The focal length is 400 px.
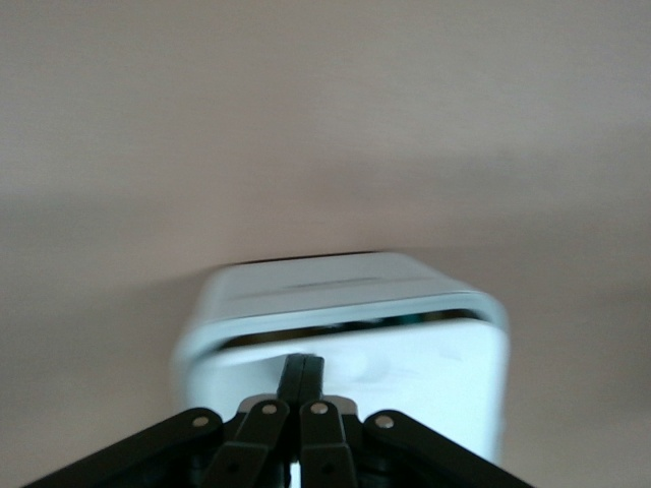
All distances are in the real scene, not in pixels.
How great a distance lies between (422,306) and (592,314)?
0.250m

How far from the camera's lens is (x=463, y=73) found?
0.271m

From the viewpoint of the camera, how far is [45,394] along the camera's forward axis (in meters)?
0.268

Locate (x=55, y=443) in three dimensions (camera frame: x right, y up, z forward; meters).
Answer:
(-0.193, -0.138, 0.276)

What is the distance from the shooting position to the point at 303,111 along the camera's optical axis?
0.844ft

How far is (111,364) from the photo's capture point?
271 millimetres

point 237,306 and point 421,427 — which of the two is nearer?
point 421,427

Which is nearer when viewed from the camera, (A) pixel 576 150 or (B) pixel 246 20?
(B) pixel 246 20

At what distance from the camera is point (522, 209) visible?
0.302m

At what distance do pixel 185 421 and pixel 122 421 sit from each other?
0.217 m

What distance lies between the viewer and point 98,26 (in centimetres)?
22.7

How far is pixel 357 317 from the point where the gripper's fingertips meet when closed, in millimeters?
40

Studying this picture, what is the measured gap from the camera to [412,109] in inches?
10.63

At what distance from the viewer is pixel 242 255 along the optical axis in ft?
0.889

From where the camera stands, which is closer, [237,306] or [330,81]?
[237,306]

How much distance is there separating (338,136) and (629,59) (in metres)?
0.228

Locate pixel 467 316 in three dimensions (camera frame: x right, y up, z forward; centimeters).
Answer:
(6.1, -3.0, 17.3)

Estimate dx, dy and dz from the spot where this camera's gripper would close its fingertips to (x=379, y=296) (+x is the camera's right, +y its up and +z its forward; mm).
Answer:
(33, 41, 12)

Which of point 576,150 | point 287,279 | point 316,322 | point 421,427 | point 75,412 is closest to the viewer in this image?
point 421,427

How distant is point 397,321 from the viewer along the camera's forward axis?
17.1cm

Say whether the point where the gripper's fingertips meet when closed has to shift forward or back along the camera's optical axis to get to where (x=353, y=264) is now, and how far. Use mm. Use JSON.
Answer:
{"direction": "forward", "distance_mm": 83}

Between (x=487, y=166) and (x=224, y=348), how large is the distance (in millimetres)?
229

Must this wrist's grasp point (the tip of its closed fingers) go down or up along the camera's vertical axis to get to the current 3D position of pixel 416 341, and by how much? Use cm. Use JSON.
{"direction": "up", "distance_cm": 2.3}

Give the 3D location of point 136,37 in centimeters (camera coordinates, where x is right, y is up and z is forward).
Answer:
(-11.4, 12.5, 23.2)

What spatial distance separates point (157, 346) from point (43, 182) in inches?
4.99

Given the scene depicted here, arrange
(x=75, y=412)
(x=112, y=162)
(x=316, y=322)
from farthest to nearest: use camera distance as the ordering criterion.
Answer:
(x=75, y=412)
(x=112, y=162)
(x=316, y=322)

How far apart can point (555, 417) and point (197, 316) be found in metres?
0.324
